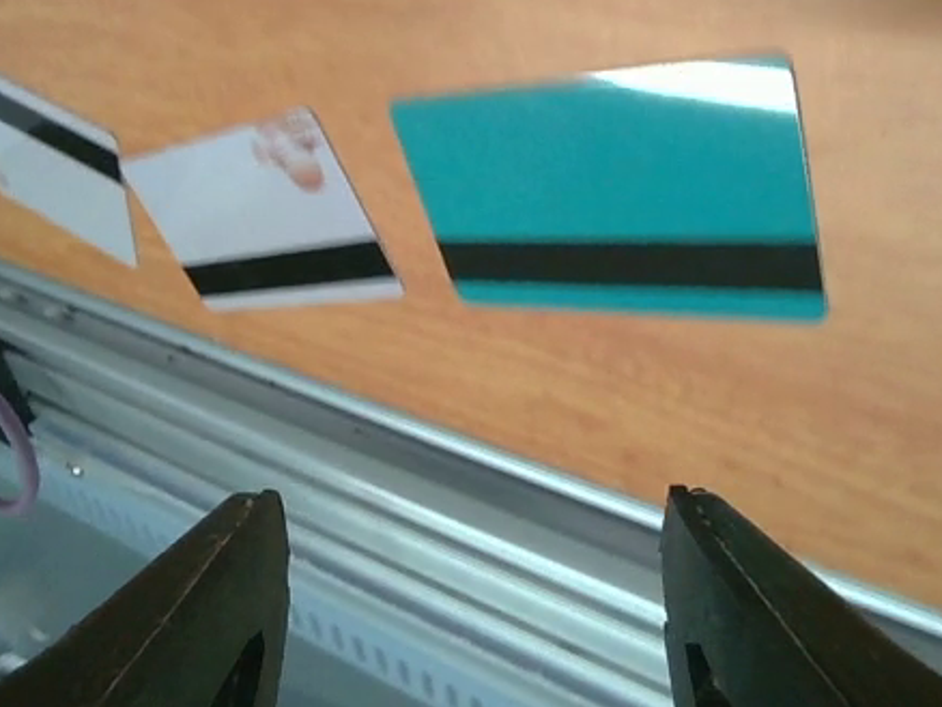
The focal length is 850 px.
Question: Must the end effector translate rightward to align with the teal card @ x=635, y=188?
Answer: Yep

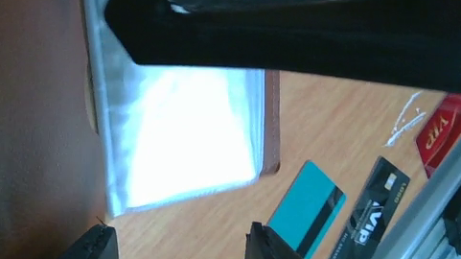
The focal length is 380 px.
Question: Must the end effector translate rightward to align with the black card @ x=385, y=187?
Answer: Yep

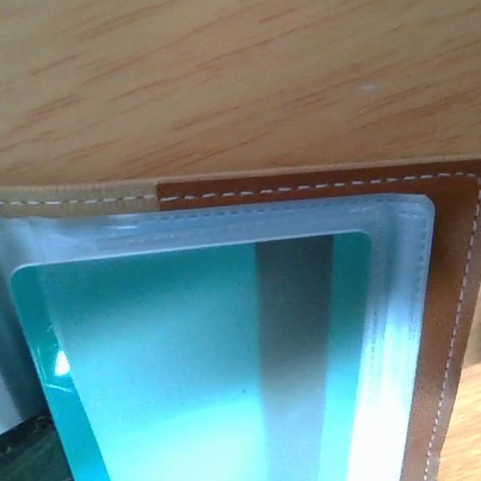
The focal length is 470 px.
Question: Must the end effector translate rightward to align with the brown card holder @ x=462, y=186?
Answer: Yep

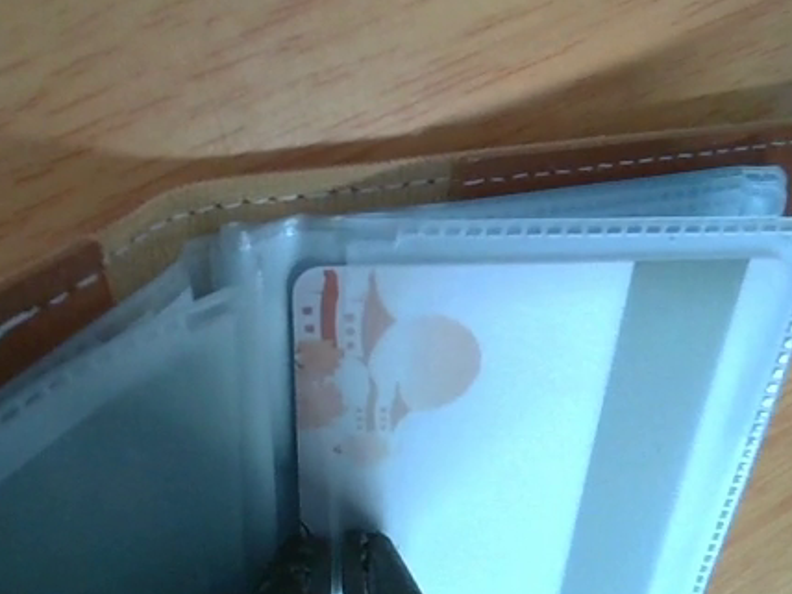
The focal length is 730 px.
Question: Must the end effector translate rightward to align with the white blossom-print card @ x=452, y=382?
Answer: Yep

